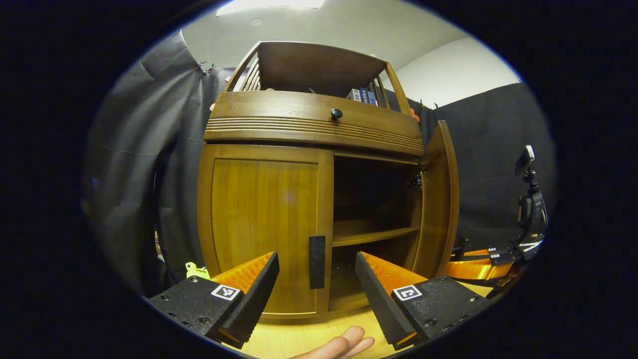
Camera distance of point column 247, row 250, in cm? The camera is 25.8 cm from point column 247, row 250.
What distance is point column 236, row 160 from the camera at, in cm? It's about 27.0 cm away.
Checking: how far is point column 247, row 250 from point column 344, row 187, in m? Just about 0.520 m.
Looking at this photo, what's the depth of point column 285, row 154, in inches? Its depth is about 11.7 in.
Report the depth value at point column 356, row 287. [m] It's roughly 0.472 m from the lens.
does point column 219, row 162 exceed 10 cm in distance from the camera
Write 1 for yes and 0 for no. 1
